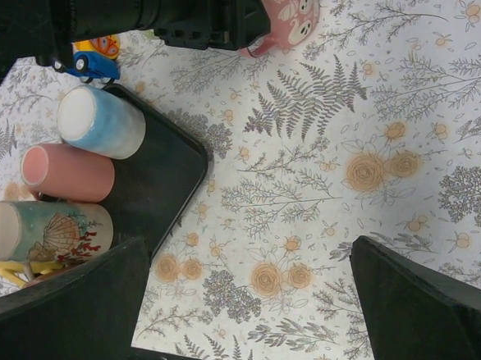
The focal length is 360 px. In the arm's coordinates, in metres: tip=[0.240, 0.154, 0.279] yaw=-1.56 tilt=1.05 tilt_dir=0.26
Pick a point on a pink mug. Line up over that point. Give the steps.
Pink mug: pixel (287, 29)
Spot straight below the gripper: (350, 243)
Error right in the image ≈ -0.052 m
Error up in the image ≈ 0.245 m
Image right, in the arm's axes = (cos(yaw), sin(yaw)) = (cos(-1.56), sin(-1.56)) = (0.011, -1.000)
Image up, in the arm's axes = (-sin(yaw), cos(yaw)) = (1.000, 0.011)
Move = error right * image right + error up * image up = -0.052 * (0.011, -1.000) + 0.245 * (1.000, 0.011) = (0.244, 0.055) m
Target = tip + move = (0.240, 0.154) + (0.244, 0.055) = (0.484, 0.209) m
Distance to move = sqrt(0.244^2 + 0.055^2) = 0.250 m
Lined up before moving (within 0.02 m)? 0.250 >= 0.02, so no
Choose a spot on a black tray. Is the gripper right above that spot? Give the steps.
Black tray: pixel (159, 176)
Spot straight below the gripper: (350, 243)
Error right in the image ≈ -0.263 m
Error up in the image ≈ 0.098 m
Image right, in the arm's axes = (cos(yaw), sin(yaw)) = (cos(-1.56), sin(-1.56)) = (0.011, -1.000)
Image up, in the arm's axes = (-sin(yaw), cos(yaw)) = (1.000, 0.011)
Move = error right * image right + error up * image up = -0.263 * (0.011, -1.000) + 0.098 * (1.000, 0.011) = (0.095, 0.264) m
Target = tip + move = (0.240, 0.154) + (0.095, 0.264) = (0.335, 0.418) m
Distance to move = sqrt(0.095^2 + 0.264^2) = 0.281 m
Lined up (within 0.02 m)? 0.281 >= 0.02, so no
